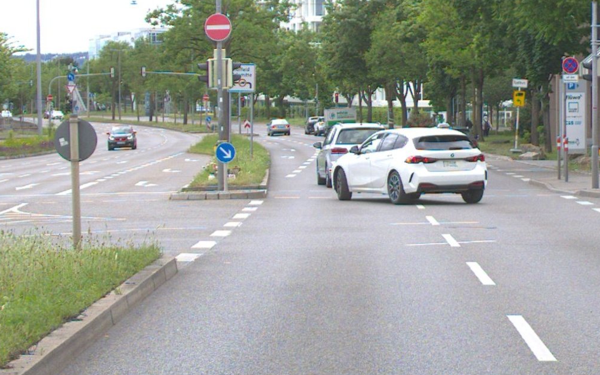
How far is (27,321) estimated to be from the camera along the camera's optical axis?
12.8m

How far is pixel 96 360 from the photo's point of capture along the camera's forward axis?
12972 mm

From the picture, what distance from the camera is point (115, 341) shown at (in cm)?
1420

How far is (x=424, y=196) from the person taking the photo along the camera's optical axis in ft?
127

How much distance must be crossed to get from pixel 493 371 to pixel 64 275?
5.17m

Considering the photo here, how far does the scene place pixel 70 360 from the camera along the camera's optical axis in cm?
1211

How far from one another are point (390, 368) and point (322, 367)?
42cm

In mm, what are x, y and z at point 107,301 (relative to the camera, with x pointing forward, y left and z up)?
(15082, 1410, -830)

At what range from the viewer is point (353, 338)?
47.2ft

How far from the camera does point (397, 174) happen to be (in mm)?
39783

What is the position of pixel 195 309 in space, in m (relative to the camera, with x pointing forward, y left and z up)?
(16.47, 0.84, -0.97)

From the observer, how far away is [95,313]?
14.2m

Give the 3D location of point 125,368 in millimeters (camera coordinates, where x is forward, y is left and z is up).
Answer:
(12707, 1078, -1107)

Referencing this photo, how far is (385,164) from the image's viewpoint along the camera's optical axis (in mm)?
40203
